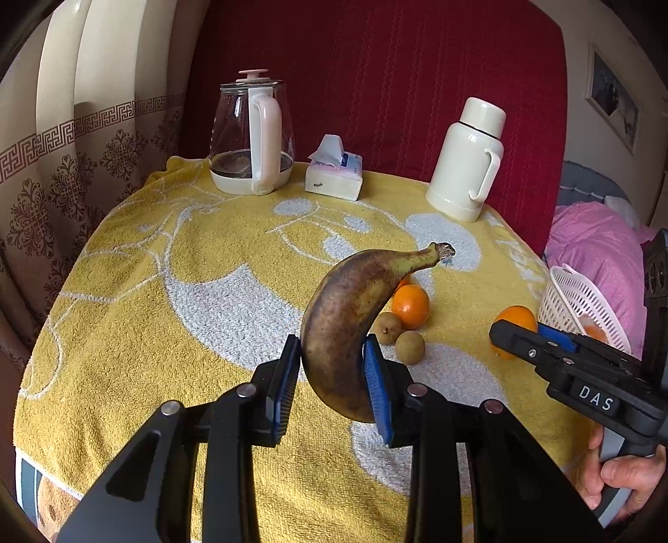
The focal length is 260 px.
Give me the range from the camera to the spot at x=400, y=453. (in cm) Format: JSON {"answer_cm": 14.4}
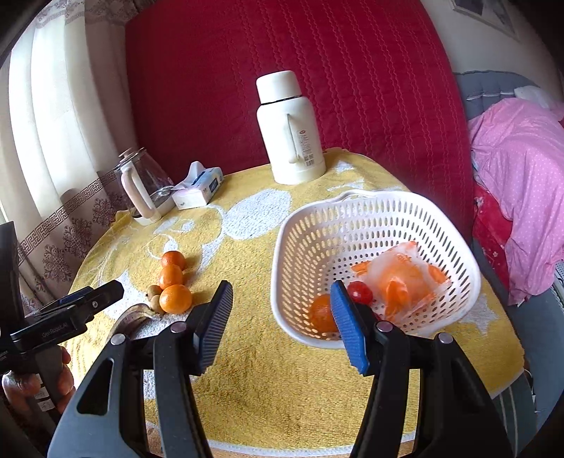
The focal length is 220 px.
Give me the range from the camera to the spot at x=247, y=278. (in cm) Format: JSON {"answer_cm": 27.2}
